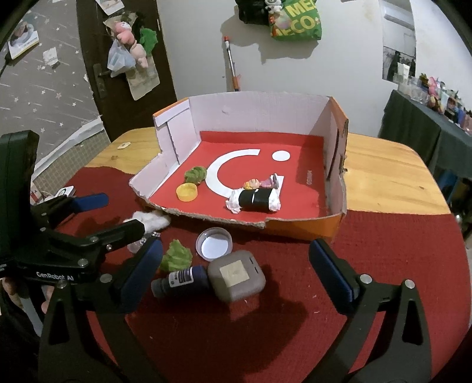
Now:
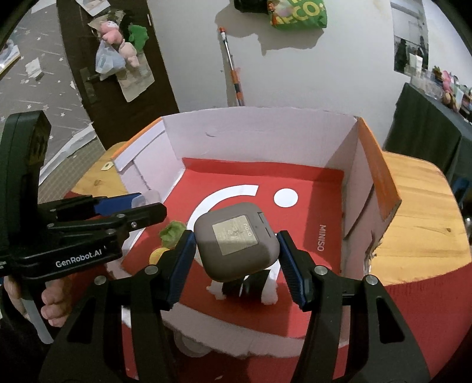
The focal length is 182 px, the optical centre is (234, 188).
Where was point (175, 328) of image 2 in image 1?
[202, 217]
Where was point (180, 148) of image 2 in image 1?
[199, 124]
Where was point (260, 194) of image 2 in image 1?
[261, 154]
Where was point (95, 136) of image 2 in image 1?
[102, 128]
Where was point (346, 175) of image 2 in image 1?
[326, 141]
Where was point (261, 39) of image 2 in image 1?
[261, 48]
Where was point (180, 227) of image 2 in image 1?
[202, 169]
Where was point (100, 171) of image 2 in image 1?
[115, 150]
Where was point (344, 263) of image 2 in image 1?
[327, 192]
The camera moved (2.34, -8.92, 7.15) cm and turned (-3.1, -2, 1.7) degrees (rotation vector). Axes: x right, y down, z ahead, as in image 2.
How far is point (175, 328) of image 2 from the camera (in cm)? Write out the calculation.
In image 1: (202, 217)
Lens distortion: too large to triangulate
Estimated depth ≈ 10.5 cm
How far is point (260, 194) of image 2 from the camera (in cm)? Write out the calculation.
In image 1: (261, 154)
Lens distortion: small
With the camera's turn undone = (261, 154) rotated by (3.1, 2, -1.7) degrees = (267, 143)
Parallax in y = 143 - 194 = -51 px
Pixels from centre = 143 - 188 = -45 px
Depth = (focal length · move down - pixels from centre · move ahead) / parallax = (182 · (-8.92) - (-45) · 7.15) / (-51) = (-1623.44 - (-321.75)) / (-51) = -1301.69 / (-51) = 25.5 cm
